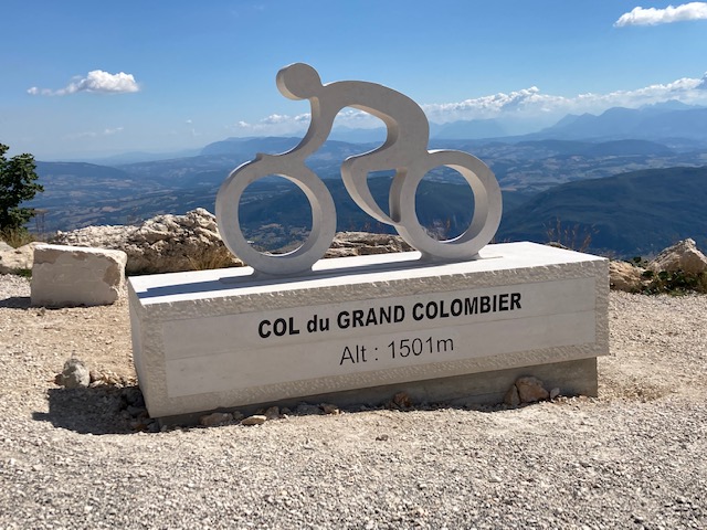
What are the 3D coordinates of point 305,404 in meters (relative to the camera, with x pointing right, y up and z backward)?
(-0.43, -1.26, -6.11)

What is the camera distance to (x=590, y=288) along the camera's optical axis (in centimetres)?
701

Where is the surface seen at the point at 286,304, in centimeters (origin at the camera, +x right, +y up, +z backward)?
(-58, -34, -593)

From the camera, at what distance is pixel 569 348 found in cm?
700

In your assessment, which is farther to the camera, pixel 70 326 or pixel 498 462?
pixel 70 326

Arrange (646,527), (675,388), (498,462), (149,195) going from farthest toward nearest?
(149,195) → (675,388) → (498,462) → (646,527)

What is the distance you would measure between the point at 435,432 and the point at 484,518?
1530mm

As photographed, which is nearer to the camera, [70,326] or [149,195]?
[70,326]

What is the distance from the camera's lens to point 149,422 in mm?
5891

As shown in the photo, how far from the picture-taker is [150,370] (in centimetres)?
559

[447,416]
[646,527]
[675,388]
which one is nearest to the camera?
[646,527]

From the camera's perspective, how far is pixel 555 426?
225 inches

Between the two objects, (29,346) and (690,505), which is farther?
(29,346)

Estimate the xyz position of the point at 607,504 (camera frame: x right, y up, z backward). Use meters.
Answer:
(1.54, -1.46, -4.12)

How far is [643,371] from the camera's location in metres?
8.16

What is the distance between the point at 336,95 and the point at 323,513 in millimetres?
4039

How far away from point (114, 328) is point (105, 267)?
130 cm

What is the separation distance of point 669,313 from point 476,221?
5080mm

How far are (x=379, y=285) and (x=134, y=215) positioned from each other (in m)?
9.26

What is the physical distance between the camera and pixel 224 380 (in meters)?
5.83

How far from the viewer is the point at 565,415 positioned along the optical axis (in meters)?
6.25

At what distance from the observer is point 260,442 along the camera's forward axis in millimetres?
5109

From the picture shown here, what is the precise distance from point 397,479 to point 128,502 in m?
1.66
